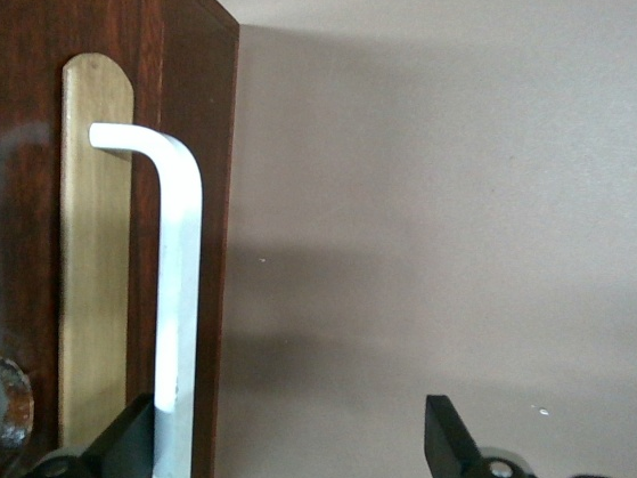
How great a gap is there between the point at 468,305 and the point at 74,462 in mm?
210

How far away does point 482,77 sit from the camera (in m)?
0.248

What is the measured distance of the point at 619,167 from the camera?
0.232 meters

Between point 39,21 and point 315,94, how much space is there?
167 mm

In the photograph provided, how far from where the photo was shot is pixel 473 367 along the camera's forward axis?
25.6 centimetres

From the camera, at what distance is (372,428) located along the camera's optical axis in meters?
0.274

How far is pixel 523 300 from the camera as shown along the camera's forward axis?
0.812 ft

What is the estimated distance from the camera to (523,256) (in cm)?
24.7

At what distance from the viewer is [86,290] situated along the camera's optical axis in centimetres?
14.4

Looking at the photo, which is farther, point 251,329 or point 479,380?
point 251,329

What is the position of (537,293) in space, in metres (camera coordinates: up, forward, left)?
(-0.031, 0.246, -0.123)

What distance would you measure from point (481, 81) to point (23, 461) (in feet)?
0.871

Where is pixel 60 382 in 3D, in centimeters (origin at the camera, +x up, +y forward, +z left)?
(-4.6, 13.8, 8.2)

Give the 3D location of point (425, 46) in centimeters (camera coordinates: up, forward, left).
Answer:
(11.1, 25.5, -6.2)

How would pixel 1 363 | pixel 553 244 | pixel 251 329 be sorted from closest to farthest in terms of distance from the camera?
pixel 1 363, pixel 553 244, pixel 251 329

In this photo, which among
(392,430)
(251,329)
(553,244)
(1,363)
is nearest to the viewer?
(1,363)

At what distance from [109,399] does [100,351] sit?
0.019 metres

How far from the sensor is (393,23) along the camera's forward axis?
259 mm

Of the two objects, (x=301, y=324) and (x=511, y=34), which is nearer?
(x=511, y=34)

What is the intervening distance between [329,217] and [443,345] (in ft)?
0.338

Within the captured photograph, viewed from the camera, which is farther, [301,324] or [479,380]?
[301,324]

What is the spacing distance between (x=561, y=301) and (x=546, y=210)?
5.1 cm

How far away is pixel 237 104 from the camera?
287mm
